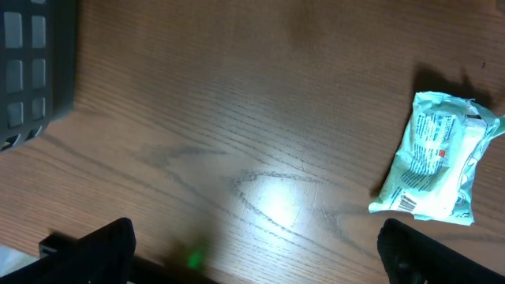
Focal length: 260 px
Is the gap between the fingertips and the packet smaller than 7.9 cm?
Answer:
No
